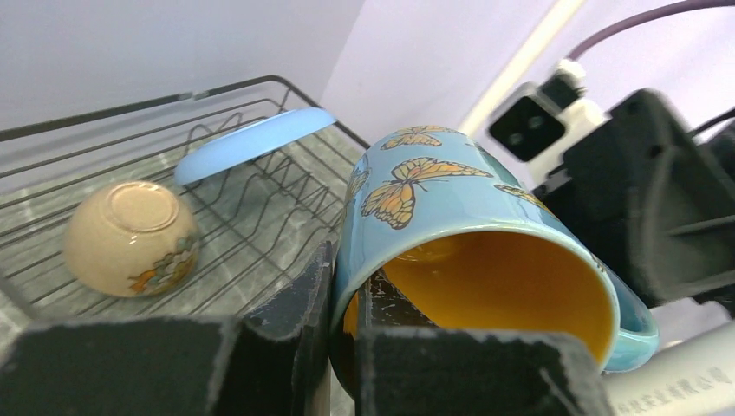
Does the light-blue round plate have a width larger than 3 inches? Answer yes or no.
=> No.
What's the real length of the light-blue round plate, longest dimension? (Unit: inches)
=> 6.9 inches.
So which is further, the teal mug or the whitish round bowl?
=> The whitish round bowl.
